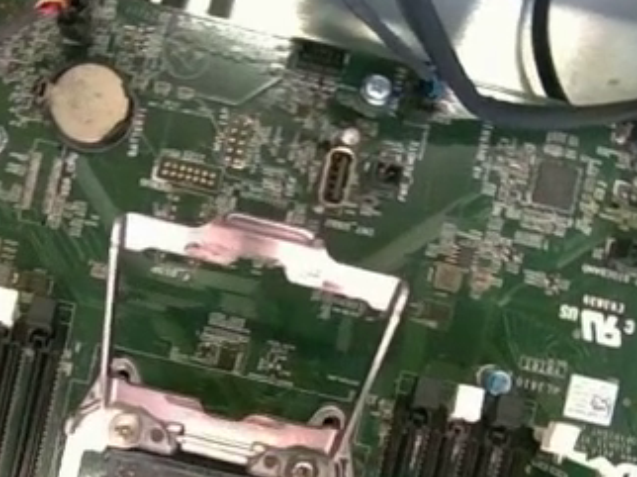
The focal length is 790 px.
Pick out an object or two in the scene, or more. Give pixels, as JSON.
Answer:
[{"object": "cpu cover", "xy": [264, 248]}]

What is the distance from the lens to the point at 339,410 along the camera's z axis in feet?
0.67

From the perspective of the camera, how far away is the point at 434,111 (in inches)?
8.28

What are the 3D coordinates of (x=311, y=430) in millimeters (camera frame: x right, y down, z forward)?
(-2, 47, 189)

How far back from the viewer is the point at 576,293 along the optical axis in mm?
212

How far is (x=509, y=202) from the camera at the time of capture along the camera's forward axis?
0.695ft

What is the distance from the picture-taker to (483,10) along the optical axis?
22.8 cm

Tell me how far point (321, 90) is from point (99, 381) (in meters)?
0.10

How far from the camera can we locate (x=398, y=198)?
0.687 ft

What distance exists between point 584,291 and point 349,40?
9.3 cm

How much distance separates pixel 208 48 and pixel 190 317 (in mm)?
70

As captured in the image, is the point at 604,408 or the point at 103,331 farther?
the point at 604,408

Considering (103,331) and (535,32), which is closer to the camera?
(103,331)

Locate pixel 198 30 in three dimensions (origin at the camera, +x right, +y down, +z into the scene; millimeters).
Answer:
(-31, -54, 208)

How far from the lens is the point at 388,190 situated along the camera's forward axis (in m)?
0.21

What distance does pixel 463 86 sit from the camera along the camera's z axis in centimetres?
18.7

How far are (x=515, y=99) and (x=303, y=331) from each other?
0.276ft
